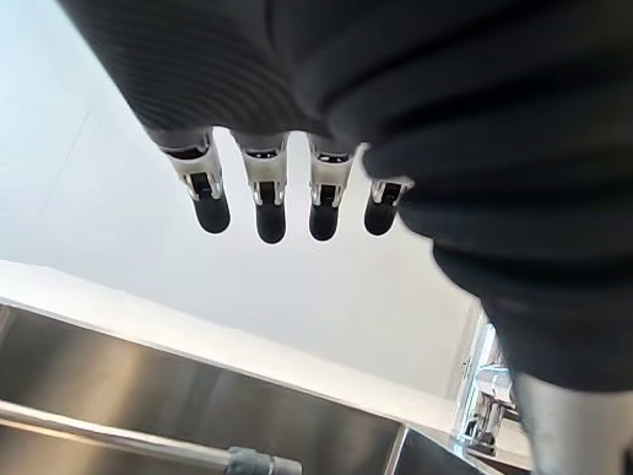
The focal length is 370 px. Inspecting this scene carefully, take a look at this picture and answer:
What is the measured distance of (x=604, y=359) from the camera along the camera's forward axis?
67 millimetres

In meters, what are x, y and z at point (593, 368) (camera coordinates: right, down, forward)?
(0.053, 0.025, 0.069)

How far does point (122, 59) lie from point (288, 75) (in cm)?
3.6

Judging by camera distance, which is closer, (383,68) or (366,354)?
(383,68)

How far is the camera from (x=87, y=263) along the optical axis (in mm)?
902

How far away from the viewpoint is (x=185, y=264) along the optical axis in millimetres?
941

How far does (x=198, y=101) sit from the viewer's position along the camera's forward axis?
0.277 ft

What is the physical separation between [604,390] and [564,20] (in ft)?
0.222

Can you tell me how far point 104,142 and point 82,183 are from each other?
120 mm

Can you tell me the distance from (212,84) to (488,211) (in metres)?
0.061

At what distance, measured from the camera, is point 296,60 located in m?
0.066

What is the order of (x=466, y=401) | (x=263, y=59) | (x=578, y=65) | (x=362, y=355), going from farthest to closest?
(x=362, y=355) → (x=466, y=401) → (x=263, y=59) → (x=578, y=65)

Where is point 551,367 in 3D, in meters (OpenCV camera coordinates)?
(0.048, 0.026, 0.073)

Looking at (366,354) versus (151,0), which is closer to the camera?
(151,0)

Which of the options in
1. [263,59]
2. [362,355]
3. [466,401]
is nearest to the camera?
[263,59]

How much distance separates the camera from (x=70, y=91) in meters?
0.996

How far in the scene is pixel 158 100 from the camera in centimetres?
8.6

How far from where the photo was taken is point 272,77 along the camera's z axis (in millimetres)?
75

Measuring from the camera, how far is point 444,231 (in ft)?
0.232

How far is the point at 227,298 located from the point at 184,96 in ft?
2.931

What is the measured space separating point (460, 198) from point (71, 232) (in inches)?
41.28

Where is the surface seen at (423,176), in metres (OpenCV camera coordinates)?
(0.019, -0.011, 0.066)

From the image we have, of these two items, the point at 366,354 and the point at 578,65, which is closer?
the point at 578,65
